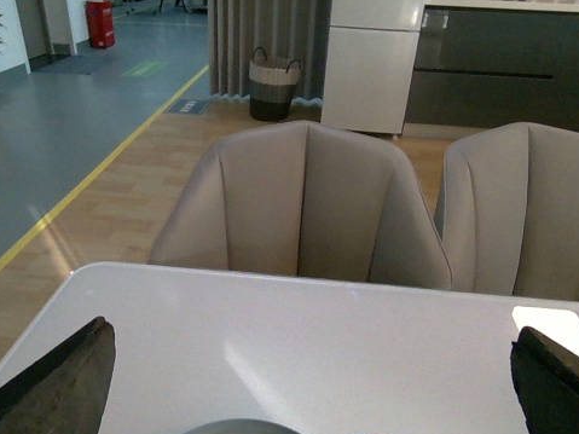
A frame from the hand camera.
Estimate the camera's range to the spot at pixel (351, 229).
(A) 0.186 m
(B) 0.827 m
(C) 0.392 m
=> B
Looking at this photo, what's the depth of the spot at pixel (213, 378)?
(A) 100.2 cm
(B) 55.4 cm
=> B
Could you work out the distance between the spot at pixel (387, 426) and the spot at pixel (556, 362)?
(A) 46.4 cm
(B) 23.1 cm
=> A
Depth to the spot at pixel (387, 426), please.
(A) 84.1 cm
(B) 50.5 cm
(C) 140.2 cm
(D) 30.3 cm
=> B
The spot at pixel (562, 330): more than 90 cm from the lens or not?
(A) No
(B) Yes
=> A
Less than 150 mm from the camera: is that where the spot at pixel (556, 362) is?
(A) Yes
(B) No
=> A
